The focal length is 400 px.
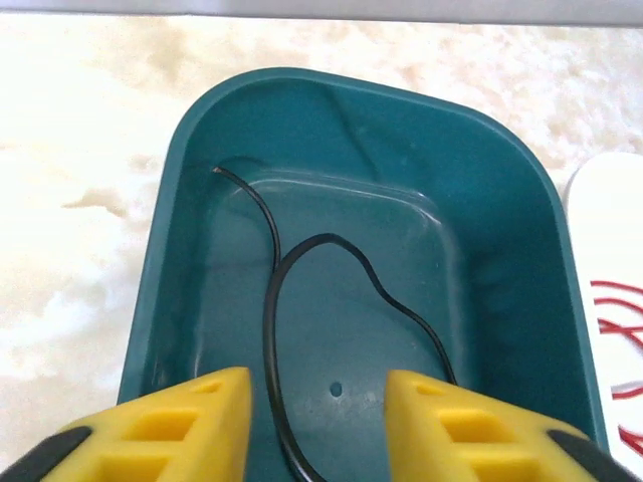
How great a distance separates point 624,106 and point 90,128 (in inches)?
15.18

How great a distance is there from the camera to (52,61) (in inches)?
7.91

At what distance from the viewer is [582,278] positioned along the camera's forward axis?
163 mm

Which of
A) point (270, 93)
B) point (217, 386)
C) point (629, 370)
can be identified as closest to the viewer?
point (217, 386)

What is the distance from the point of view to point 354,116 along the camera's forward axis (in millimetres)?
175

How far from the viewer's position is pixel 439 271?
21.7 cm

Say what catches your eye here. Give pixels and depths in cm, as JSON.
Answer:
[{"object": "dark teal plastic tub", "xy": [522, 260], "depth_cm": 18.3}]

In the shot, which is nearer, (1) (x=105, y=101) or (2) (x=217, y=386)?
(2) (x=217, y=386)

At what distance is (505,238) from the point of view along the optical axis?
0.193 meters

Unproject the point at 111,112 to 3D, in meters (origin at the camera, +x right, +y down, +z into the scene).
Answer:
(-0.104, -0.067, 0.201)

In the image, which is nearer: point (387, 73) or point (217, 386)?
point (217, 386)

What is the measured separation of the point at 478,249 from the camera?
21.0cm

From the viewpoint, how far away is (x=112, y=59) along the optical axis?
0.688 ft

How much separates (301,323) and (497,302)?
0.097 meters

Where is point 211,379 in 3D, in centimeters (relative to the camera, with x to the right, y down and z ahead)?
(-2.2, 2.8, 8.3)

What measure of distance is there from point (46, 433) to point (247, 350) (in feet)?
0.273

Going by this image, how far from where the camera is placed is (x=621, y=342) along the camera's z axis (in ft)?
0.778

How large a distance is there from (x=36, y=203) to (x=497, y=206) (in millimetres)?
218
